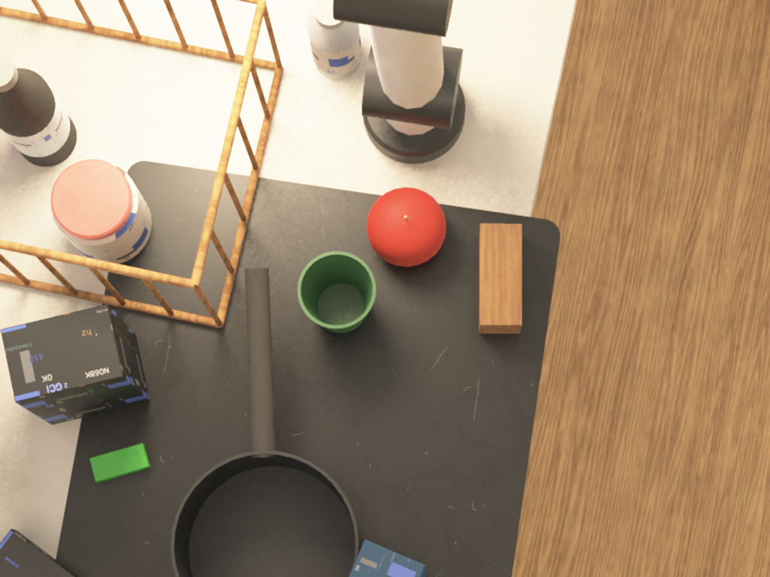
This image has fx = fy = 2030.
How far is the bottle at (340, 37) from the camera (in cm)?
194.7
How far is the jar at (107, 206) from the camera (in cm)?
186.3
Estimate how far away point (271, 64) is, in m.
2.000
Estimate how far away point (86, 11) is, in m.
2.025
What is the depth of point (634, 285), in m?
2.629
